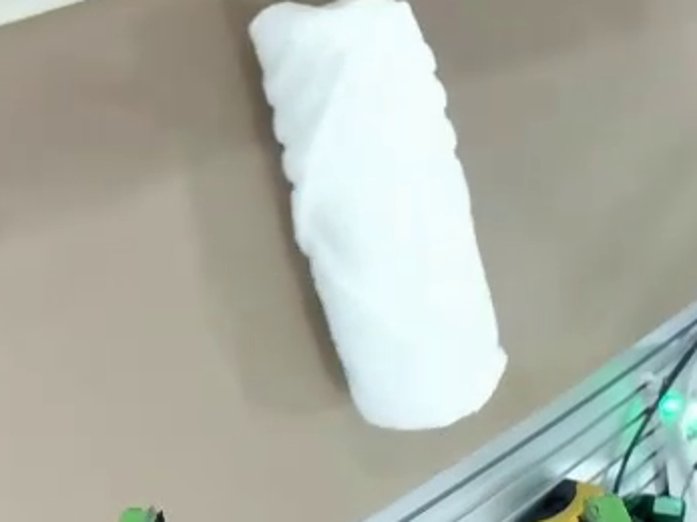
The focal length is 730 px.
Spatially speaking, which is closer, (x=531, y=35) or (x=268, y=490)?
(x=268, y=490)

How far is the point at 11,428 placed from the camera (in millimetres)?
299

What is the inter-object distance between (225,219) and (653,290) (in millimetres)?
345

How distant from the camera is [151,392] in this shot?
0.334m

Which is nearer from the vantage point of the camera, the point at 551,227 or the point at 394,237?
the point at 394,237

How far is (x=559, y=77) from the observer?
46.5cm

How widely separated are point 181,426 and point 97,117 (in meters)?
0.152

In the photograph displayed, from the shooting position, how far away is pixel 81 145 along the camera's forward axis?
0.314m

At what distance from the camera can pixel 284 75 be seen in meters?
0.319

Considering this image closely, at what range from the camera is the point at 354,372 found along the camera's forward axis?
352 mm

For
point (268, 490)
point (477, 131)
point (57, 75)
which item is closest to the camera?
point (57, 75)

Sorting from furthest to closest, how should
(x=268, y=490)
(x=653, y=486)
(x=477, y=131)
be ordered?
(x=653, y=486) → (x=477, y=131) → (x=268, y=490)

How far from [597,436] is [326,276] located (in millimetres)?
500

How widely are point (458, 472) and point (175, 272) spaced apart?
379 millimetres

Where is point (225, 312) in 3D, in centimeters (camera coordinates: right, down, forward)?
(-6.0, 2.5, 35.2)

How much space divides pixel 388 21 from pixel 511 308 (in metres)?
0.207

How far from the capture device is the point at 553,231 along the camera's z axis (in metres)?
0.465

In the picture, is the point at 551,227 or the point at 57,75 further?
the point at 551,227

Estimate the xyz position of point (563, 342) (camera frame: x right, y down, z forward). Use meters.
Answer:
(0.144, 0.053, 0.473)

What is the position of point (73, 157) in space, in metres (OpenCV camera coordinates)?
(-0.124, -0.048, 0.312)

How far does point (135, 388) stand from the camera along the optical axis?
0.329 m

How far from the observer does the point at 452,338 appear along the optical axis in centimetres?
33.5
